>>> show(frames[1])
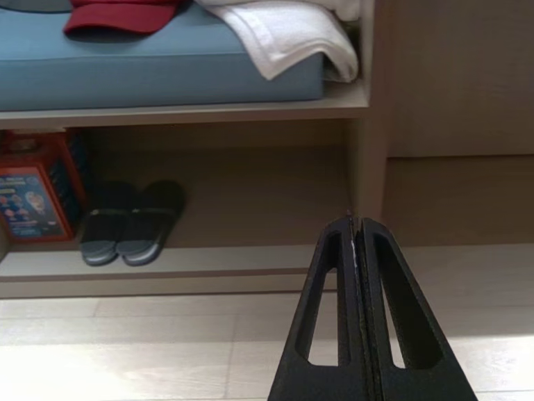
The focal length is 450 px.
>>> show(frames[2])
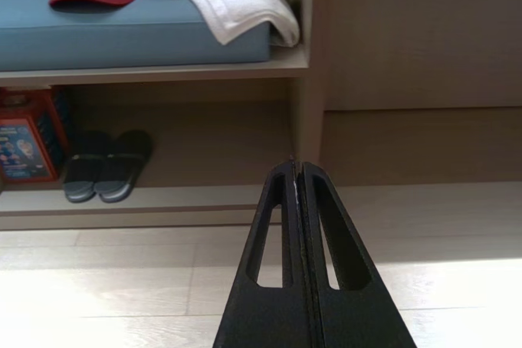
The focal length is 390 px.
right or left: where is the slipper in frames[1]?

left

